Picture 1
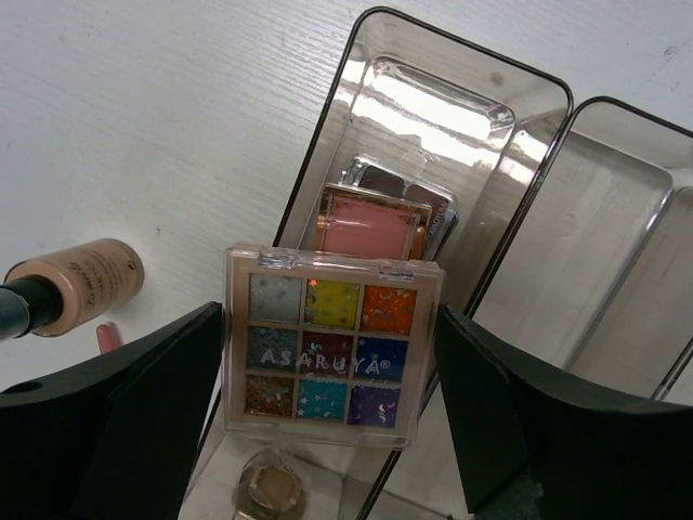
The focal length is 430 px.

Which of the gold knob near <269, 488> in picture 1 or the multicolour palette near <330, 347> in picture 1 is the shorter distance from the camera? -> multicolour palette
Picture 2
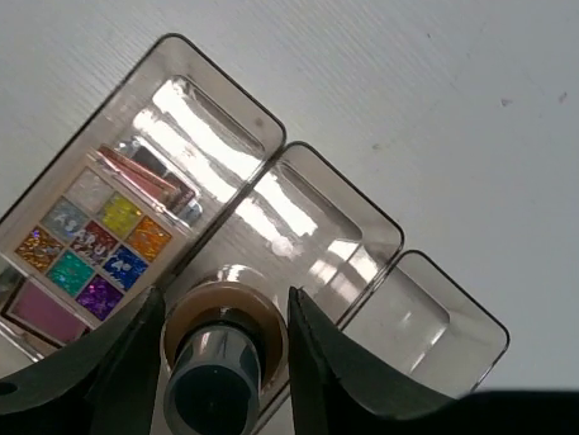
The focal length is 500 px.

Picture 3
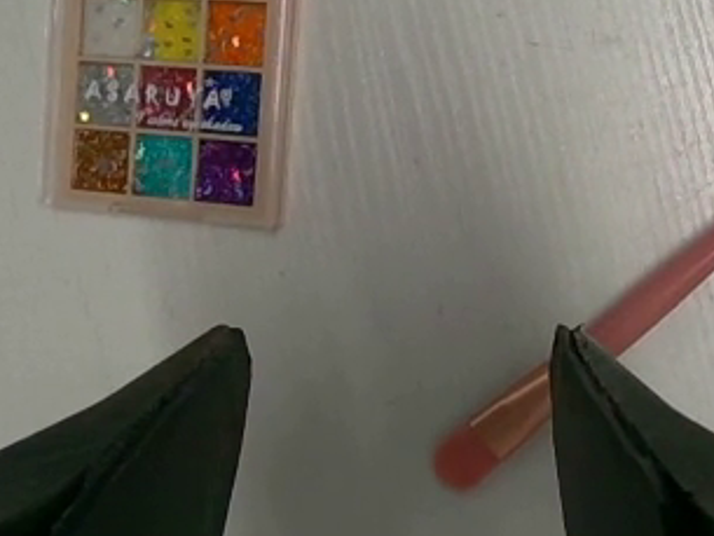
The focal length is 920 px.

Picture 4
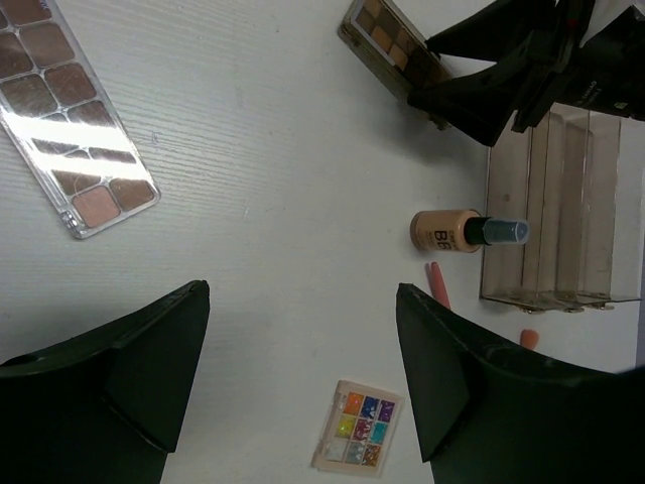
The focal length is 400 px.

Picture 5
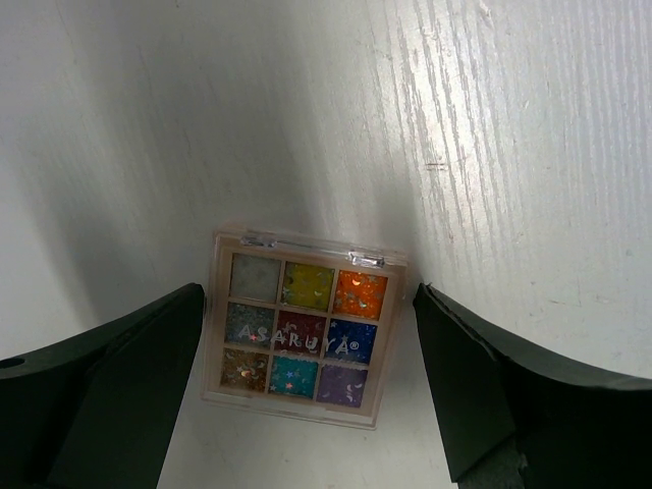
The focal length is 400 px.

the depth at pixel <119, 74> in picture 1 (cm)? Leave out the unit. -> 20.9
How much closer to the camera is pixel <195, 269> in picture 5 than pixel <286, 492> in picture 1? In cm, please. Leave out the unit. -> 6.6
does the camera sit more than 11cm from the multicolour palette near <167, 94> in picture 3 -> yes
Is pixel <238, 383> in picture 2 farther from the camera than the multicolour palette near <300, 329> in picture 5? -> no
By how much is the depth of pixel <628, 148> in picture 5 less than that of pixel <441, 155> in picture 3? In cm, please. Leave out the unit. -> 11.5
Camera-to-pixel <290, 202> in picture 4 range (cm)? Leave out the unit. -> 29.2
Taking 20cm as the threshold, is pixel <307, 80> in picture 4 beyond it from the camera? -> yes
